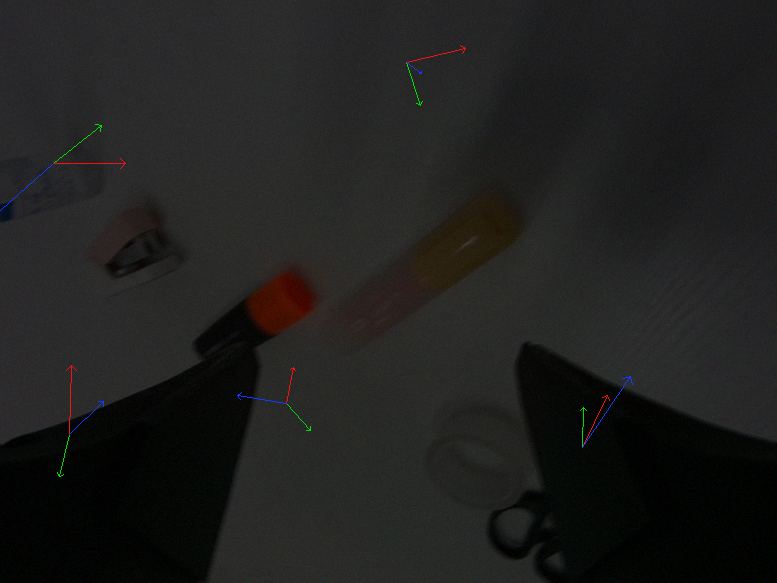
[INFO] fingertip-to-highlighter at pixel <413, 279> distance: 7.0cm
